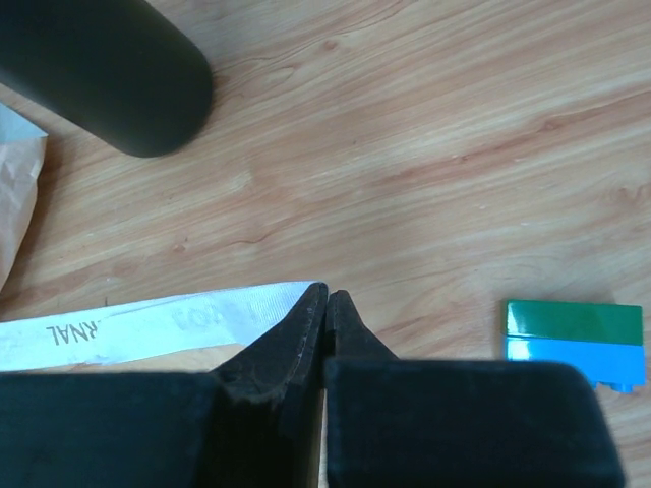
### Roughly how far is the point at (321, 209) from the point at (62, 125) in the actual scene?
Around 9.5in.

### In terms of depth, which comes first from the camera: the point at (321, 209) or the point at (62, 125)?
The point at (321, 209), it seems.

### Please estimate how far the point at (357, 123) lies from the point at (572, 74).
About 5.4in apart.

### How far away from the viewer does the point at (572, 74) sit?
About 10.2in.

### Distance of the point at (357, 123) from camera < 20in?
yep

